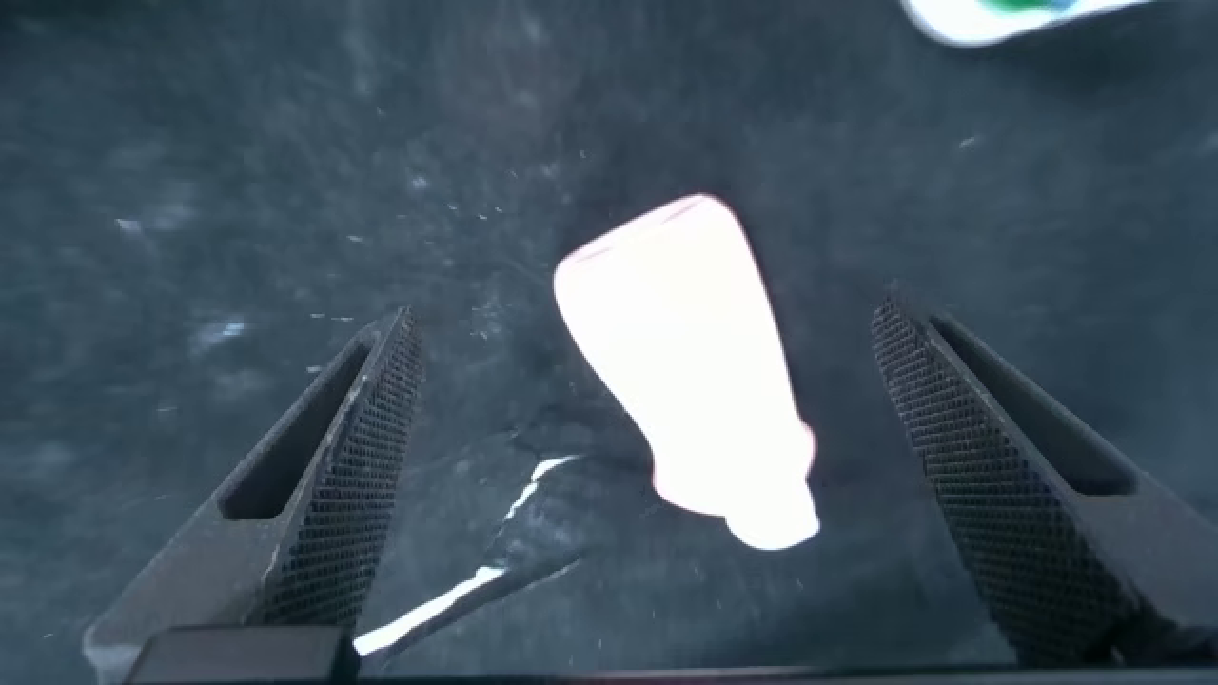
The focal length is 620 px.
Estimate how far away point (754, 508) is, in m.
0.191
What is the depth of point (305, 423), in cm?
8.7
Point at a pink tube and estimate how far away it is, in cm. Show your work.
Position in the image: (689, 371)
Opposite edges: (636, 421), (782, 348)
Size in pixels = √((782 - 636)² + (421 - 348)²) = 163 px
True size ≈ 4.8 cm
Depth = focal length × true size / size in pixels = 620 × 4.8 / 163 = 18.3 cm
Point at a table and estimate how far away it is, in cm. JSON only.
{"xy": [229, 174], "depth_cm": 16.2}
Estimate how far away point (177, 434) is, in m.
0.177
